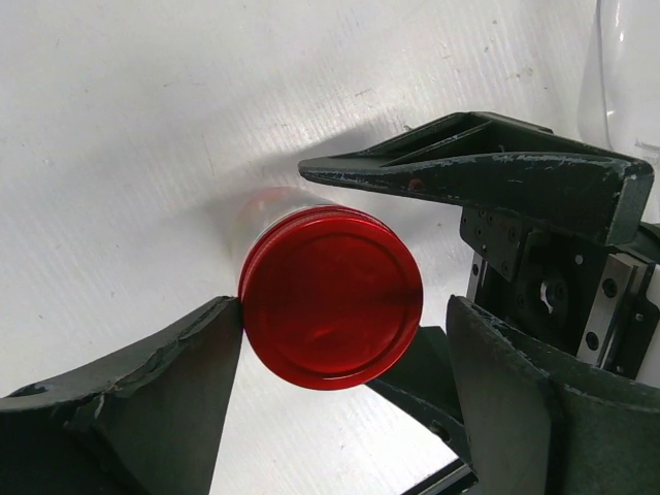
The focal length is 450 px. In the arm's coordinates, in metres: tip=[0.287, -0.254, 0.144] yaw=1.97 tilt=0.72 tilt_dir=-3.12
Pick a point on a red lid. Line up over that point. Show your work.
Red lid: pixel (331, 297)
Where the gripper would land: (343, 306)
Error right in the picture ≈ -0.004 m
Error up in the picture ≈ 0.004 m
Picture right, in the arm's axes = (cos(yaw), sin(yaw)) = (cos(1.97), sin(1.97)) = (-0.389, 0.921)
Picture up, in the arm's axes = (-sin(yaw), cos(yaw)) = (-0.921, -0.389)
Move = error right * picture right + error up * picture up = -0.004 * (-0.389, 0.921) + 0.004 * (-0.921, -0.389) = (-0.002, -0.005) m
Target = tip + move = (0.287, -0.254) + (-0.002, -0.005) = (0.285, -0.259) m
Length of the move = sqrt((-0.002)^2 + (-0.005)^2) = 0.005 m
Already lined up (within 0.02 m)? 0.005 < 0.02, so yes
